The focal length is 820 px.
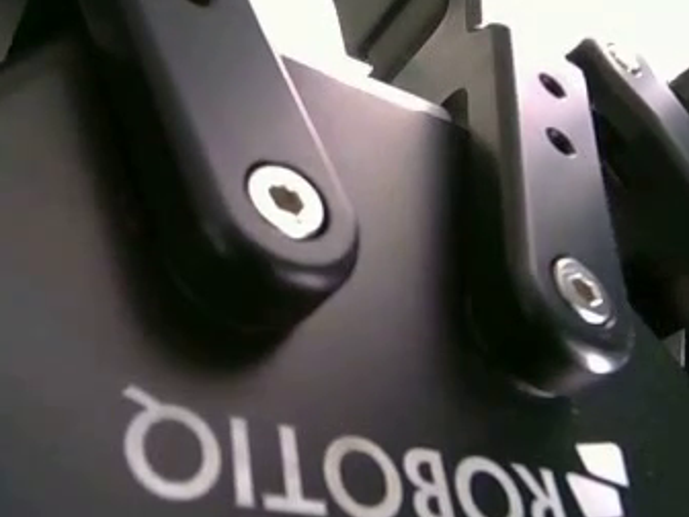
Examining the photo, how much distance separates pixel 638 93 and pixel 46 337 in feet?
0.38

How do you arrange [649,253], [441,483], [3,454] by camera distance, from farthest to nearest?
[649,253] → [441,483] → [3,454]

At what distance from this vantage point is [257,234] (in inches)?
2.85

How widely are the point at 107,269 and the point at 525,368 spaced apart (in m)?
0.05

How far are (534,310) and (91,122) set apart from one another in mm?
50

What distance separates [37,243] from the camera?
69 mm

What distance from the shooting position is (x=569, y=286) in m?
0.09

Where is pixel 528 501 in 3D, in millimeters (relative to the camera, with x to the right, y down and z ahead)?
(18, 24, 83)

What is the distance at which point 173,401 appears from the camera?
6.8cm

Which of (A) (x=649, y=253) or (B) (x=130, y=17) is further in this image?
(A) (x=649, y=253)

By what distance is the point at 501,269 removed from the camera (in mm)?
93

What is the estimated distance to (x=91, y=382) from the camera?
6.5 centimetres

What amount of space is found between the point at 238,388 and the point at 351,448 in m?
0.01

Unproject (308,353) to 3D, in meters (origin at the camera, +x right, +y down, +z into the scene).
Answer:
(-0.004, 0.009, 0.078)

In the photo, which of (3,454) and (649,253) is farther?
(649,253)

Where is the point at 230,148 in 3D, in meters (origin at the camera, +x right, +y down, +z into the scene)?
(-0.011, -0.010, 0.077)

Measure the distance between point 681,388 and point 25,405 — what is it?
0.266 ft

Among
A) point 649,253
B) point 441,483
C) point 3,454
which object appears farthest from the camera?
point 649,253

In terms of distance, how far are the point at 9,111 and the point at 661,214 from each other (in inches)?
4.01

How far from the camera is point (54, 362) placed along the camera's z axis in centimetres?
6.4

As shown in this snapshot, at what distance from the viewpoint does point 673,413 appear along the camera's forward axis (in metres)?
0.10

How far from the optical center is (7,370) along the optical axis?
0.06m

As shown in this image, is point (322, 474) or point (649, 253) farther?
point (649, 253)
